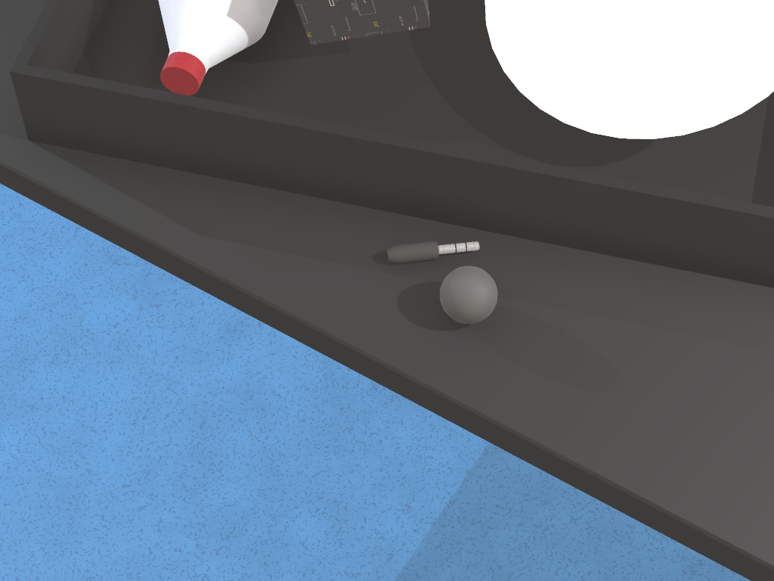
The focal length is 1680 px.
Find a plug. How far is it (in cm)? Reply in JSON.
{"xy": [426, 251], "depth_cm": 118.5}
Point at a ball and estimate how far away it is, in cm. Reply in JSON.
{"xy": [469, 294], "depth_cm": 113.2}
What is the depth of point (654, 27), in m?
1.230
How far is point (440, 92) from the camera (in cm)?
128.4
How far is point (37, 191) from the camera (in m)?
1.249
